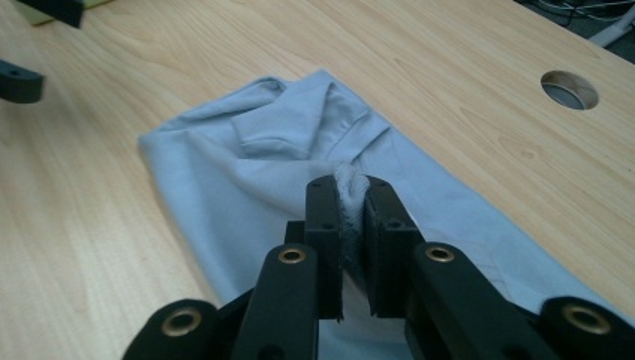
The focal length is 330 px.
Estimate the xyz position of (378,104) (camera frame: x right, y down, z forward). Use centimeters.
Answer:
(5.0, -6.2, 26.8)

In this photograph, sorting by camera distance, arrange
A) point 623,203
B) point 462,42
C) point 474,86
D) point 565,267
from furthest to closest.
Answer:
point 462,42
point 474,86
point 623,203
point 565,267

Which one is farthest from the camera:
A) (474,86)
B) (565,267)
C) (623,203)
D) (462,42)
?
(462,42)

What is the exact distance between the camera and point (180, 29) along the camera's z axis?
0.305 m

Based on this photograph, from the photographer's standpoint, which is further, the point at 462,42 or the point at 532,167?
the point at 462,42

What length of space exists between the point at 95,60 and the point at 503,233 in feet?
1.135

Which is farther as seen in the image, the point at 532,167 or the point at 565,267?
the point at 532,167

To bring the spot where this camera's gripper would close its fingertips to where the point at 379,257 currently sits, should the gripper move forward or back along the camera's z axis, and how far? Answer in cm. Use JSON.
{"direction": "back", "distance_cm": 3.6}

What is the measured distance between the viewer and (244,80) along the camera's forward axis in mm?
275

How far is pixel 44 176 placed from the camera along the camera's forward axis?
217 mm

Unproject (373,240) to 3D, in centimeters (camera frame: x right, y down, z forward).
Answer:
(1.4, 1.5, 8.2)

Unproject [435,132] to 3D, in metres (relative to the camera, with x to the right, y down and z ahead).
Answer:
(0.093, -0.037, 0.256)

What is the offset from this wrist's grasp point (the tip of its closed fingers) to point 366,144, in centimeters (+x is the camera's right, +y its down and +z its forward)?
(2.4, -3.0, 10.7)

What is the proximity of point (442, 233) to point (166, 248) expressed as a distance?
0.169 metres

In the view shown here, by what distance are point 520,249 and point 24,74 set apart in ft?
0.983

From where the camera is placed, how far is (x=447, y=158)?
0.800 feet

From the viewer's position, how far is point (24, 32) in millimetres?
290

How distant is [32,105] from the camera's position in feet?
0.813

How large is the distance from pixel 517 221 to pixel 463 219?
42 millimetres

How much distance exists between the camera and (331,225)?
78 mm

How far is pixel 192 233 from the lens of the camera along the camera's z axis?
200 millimetres

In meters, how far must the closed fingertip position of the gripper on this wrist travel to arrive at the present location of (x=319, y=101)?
0.118

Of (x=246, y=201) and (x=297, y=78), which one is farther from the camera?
(x=297, y=78)

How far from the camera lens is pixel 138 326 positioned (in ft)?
0.567

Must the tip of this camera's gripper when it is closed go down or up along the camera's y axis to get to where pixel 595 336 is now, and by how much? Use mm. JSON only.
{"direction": "down", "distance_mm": 18}

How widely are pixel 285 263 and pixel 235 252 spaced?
133mm

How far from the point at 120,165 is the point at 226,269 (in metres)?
0.110
